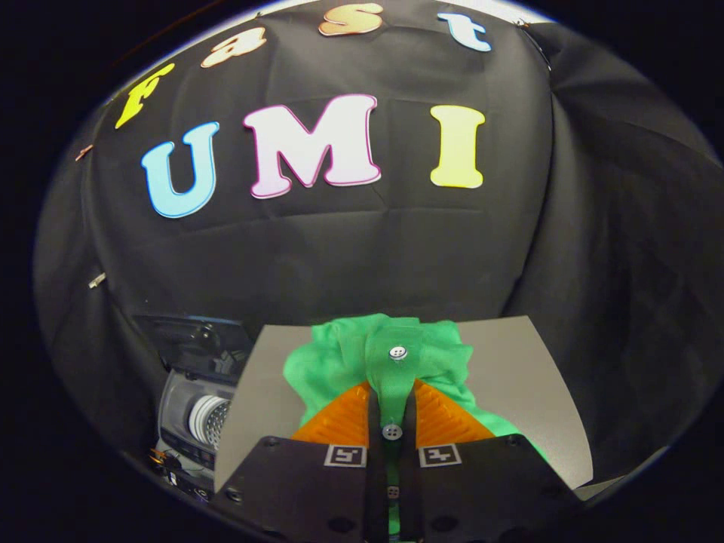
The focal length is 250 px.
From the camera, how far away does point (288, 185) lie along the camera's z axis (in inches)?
24.49

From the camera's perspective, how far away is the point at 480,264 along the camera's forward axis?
77.9cm

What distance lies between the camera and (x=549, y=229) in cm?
61.3

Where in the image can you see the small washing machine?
(197, 411)

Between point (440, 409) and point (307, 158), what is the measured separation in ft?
2.216

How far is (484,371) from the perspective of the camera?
0.755ft

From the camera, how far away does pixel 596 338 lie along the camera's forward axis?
46.4 cm

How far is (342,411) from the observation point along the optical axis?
100 mm

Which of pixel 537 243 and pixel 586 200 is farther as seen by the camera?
pixel 537 243

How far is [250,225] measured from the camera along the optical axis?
666 millimetres

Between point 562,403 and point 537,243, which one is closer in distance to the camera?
point 562,403

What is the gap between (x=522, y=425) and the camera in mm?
159

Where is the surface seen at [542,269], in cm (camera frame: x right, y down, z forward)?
(61.0, -1.4, 68.0)

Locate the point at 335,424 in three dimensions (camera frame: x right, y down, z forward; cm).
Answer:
(-1.4, 7.6, 8.8)

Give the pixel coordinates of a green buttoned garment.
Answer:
[351,362]

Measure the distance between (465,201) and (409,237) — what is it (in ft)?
0.693

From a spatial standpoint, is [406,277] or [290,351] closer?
[290,351]

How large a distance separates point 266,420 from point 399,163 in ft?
2.255

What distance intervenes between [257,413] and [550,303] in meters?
0.890
